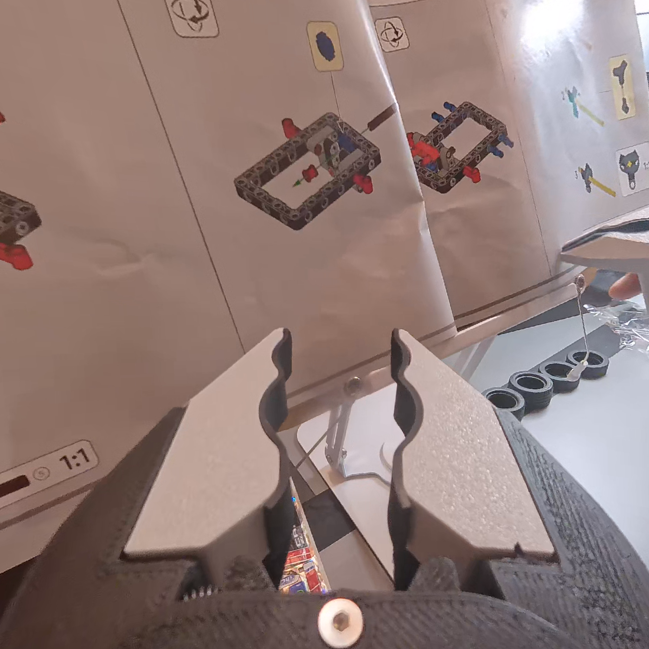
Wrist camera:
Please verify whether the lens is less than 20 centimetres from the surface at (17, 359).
Yep
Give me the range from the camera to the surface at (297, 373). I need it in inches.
6.7
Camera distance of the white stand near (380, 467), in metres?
0.326
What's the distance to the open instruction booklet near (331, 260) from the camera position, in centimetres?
17.8
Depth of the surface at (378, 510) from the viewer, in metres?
0.291
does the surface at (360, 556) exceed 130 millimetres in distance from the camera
Yep
